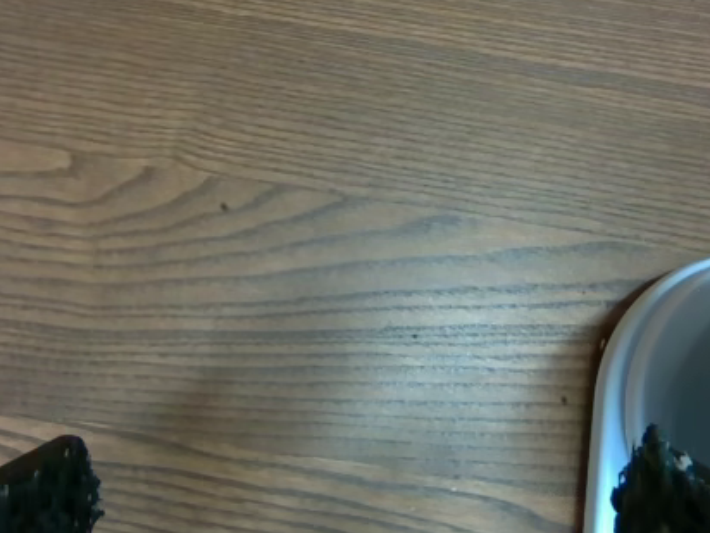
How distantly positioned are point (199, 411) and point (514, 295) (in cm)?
15.0

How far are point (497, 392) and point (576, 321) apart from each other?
0.165 ft

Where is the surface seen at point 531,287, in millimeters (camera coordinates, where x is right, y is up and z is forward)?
(83, -10, 259)

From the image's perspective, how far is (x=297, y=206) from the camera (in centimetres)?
26.5

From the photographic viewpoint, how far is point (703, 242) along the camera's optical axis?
0.878 feet

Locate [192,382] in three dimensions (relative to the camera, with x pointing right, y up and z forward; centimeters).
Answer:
(-7.0, -5.0, 24.4)

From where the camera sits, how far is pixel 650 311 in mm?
232

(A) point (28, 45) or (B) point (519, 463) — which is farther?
(A) point (28, 45)

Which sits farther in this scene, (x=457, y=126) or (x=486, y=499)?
(x=457, y=126)

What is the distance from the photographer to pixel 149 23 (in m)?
0.288

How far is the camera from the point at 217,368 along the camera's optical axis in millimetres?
246

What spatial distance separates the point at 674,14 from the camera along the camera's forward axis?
0.299m

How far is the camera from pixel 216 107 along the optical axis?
277 millimetres

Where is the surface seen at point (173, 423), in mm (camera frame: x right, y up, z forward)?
(-77, -67, 240)

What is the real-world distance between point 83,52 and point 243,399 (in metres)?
0.190

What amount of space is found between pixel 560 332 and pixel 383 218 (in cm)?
9.7

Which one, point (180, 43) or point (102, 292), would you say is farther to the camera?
point (180, 43)

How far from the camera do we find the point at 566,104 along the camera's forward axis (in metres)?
0.284

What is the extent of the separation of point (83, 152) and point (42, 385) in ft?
0.357

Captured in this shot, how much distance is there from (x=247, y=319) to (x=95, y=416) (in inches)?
2.96

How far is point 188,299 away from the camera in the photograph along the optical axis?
0.830ft
